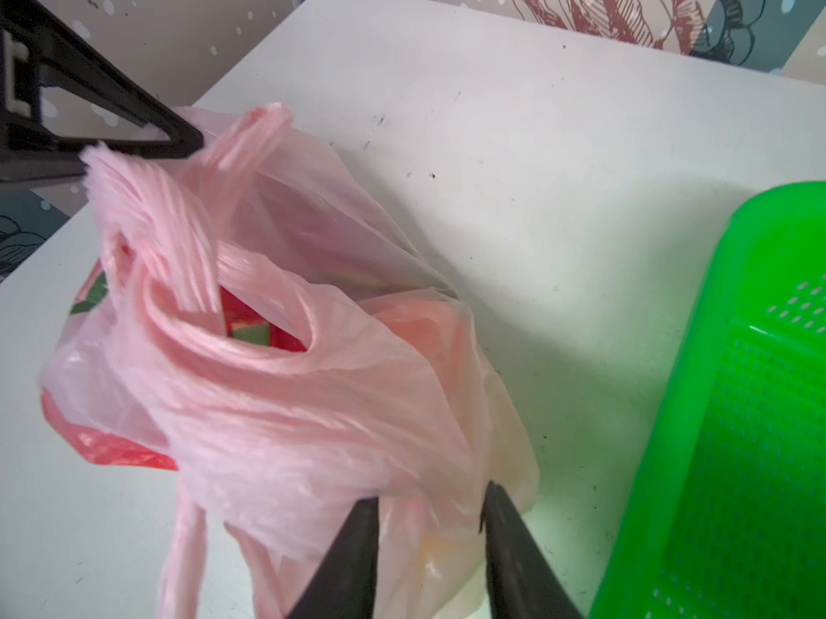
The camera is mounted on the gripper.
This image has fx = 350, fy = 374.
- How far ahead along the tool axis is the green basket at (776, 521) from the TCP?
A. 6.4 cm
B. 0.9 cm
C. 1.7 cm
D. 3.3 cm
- A
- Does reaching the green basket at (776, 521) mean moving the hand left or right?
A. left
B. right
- B
